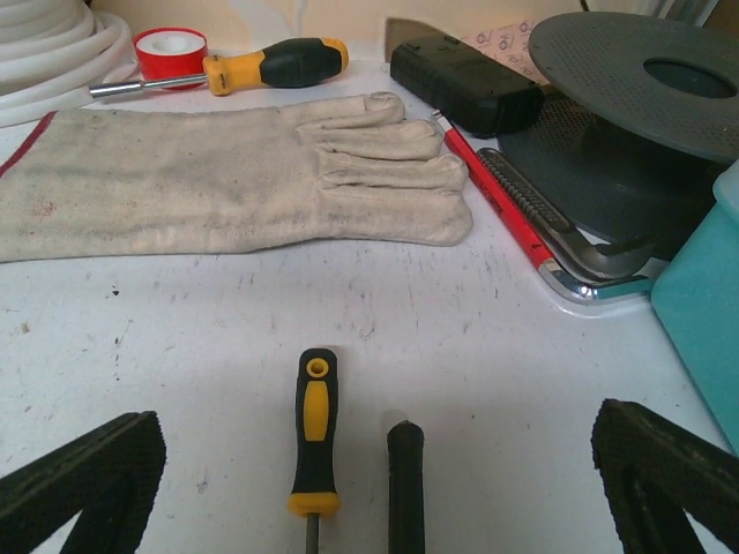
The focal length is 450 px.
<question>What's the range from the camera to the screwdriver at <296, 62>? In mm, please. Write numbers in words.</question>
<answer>three hundred twenty-nine millimetres</answer>
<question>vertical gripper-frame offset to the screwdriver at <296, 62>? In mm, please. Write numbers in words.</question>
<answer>up: sixty-four millimetres</answer>
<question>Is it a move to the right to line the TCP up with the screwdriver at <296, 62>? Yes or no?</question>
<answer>no</answer>
